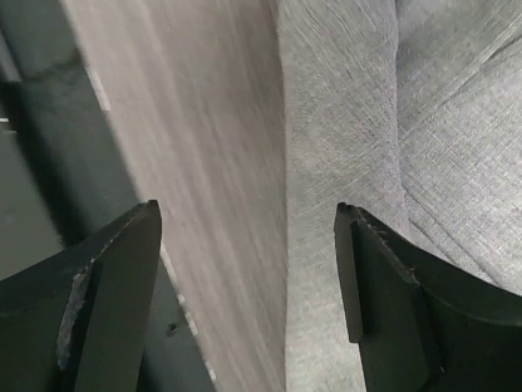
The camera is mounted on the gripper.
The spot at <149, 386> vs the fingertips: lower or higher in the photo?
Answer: Lower.
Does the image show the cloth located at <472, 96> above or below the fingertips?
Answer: Above.
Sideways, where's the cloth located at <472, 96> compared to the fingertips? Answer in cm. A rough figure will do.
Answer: Right by 9 centimeters.
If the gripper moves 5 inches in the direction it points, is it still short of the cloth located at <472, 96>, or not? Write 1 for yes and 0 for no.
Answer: 0
